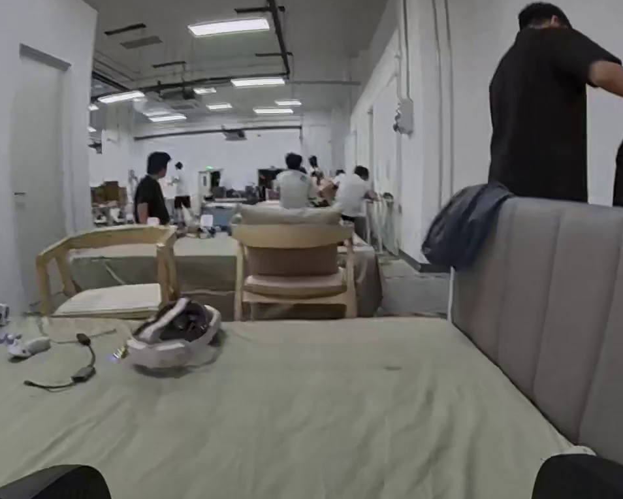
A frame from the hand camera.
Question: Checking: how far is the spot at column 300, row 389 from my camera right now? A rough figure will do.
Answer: about 27 in

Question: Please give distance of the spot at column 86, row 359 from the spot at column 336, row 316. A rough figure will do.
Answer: about 46 in

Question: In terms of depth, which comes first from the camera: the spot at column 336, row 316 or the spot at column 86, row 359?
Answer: the spot at column 86, row 359

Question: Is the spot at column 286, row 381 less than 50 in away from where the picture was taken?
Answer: yes

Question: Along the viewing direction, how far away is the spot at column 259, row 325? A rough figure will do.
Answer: about 41 in

